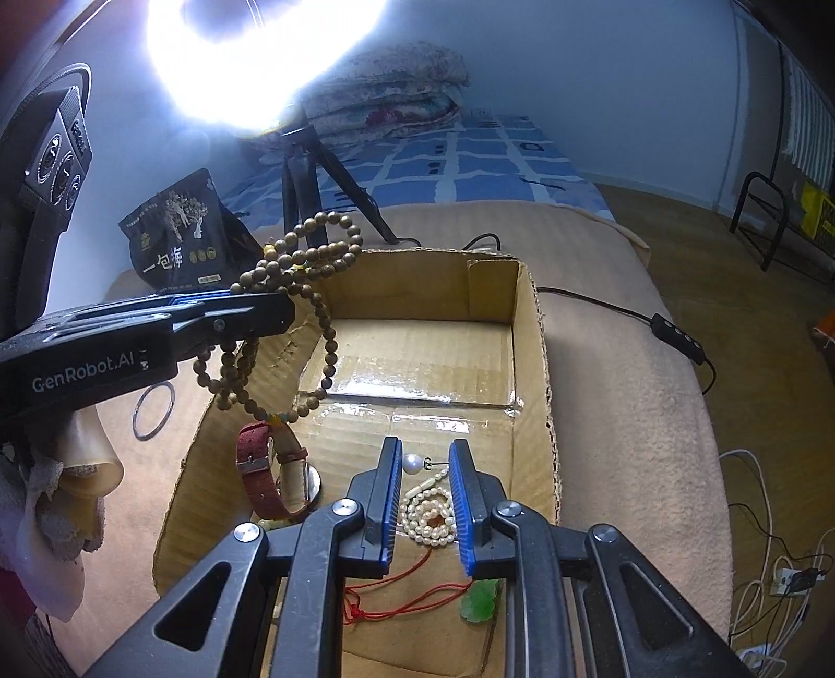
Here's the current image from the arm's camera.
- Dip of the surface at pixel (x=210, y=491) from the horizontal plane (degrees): 78
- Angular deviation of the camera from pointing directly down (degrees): 44
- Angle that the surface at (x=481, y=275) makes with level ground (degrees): 85
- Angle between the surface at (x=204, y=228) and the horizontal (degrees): 73
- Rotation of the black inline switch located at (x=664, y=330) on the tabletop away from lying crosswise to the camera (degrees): 29
